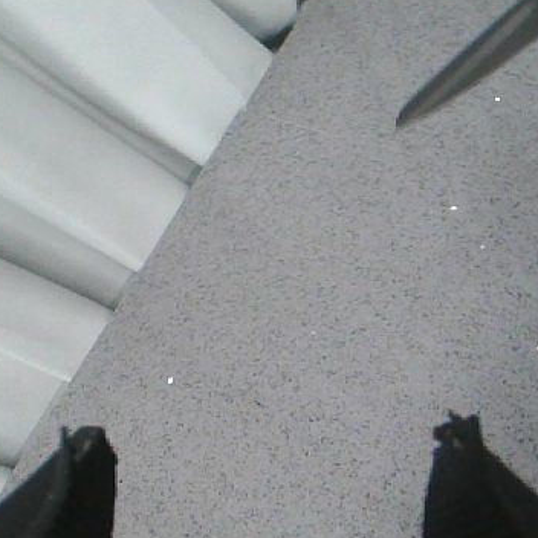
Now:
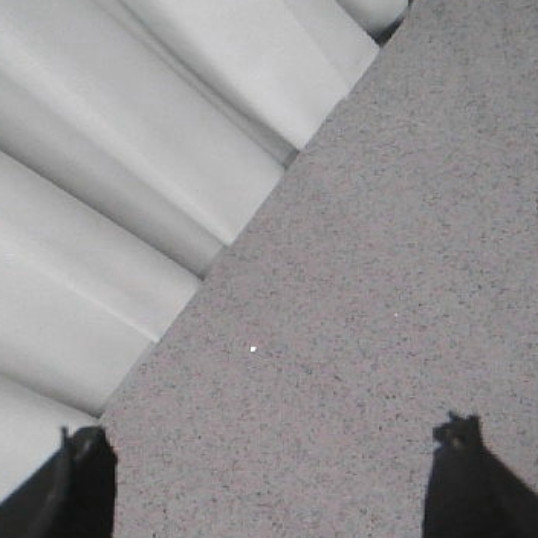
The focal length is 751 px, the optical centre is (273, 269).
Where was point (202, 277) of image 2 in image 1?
[112, 308]
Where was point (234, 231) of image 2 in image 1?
[141, 257]
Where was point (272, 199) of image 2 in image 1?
[178, 220]
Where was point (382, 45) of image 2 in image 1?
[275, 52]
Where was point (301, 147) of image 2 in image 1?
[203, 163]
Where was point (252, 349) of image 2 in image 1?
[170, 380]
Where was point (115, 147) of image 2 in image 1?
out of view
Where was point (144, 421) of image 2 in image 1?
hidden
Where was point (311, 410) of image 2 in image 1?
[234, 441]
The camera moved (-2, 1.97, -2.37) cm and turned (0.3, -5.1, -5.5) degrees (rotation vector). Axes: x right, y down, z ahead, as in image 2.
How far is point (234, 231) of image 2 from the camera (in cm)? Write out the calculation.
In image 1: (141, 257)
Lens distortion: small
With the camera's turn undone = (141, 257) rotated by (-0.3, 5.1, 5.5) degrees = (210, 252)
Disparity in x = 210 − 234 = -24 px
Pixels from centre = 210 − 273 = -63 px
Depth = (focal length × move right − pixels from centre × move ahead) / disparity = (751 × (-2) − (-63) × (-2.37)) / (-24) = (-1502 − 149.31) / (-24) = -1651.31 / (-24) = 68.8 cm
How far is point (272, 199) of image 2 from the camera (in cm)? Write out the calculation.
In image 1: (178, 220)
Lens distortion: small
With the camera's turn undone = (178, 220) rotated by (-0.3, 5.1, 5.5) degrees = (250, 219)
Disparity in x = 250 − 272 = -22 px
Pixels from centre = 250 − 273 = -23 px
Depth = (focal length × move right − pixels from centre × move ahead) / disparity = (751 × (-2) − (-23) × (-2.37)) / (-22) = (-1502 − 54.51) / (-22) = -1556.51 / (-22) = 70.8 cm
